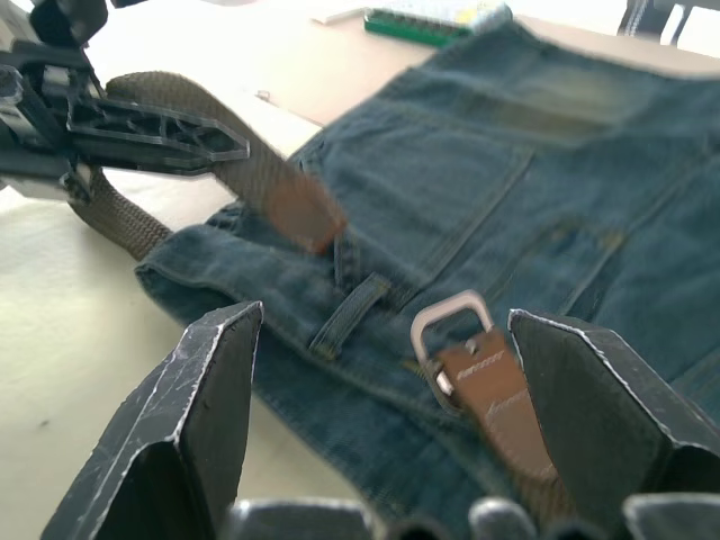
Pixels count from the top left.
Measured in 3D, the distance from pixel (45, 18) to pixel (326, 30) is 15.5 inches.
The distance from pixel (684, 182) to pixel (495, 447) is 9.4 inches.
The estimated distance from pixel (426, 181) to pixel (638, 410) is 10.3 inches.
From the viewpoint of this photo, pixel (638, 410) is 2.5 inches away.
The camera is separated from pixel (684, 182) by 11.3 inches.
